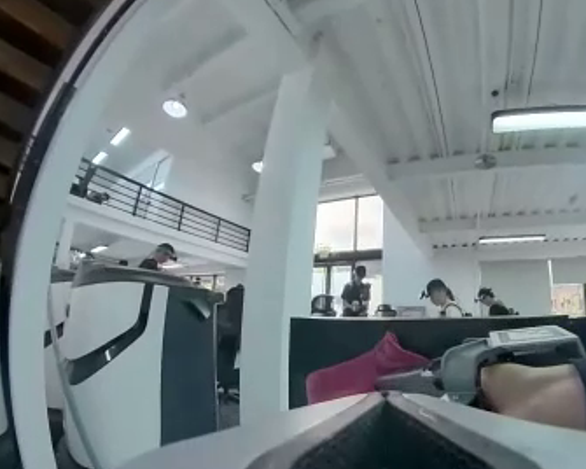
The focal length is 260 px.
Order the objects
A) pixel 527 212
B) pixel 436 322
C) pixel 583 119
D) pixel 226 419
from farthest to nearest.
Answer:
1. pixel 527 212
2. pixel 226 419
3. pixel 583 119
4. pixel 436 322

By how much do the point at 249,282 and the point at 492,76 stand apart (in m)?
2.12

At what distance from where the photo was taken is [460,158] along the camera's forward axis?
231.3 centimetres

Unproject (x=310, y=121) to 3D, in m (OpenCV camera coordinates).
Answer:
(0.074, -0.619, 1.434)

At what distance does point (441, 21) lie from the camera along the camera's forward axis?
4.011 ft

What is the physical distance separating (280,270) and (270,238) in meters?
0.17

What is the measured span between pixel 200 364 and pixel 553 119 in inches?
104.07

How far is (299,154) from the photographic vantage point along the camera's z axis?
132.8cm

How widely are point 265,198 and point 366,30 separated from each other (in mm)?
1247

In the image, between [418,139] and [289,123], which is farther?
[418,139]

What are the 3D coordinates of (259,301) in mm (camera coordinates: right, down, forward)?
(-157, 299, 1204)

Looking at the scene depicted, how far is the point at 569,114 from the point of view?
1.09 metres

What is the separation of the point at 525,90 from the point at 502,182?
1.57m

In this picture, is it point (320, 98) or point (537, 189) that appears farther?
point (537, 189)

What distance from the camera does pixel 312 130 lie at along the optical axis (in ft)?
4.72

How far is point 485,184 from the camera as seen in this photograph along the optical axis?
2.72 meters

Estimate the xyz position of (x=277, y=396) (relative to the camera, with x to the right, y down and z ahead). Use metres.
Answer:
(-0.100, 0.676, 1.031)

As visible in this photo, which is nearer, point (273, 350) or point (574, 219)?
point (273, 350)

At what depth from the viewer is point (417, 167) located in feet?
8.52

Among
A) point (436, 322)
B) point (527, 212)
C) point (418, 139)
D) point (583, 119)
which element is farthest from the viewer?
point (527, 212)

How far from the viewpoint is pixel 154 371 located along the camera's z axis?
3.479 feet

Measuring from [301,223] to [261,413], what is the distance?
35.12 inches

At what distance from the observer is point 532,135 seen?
1.75 meters
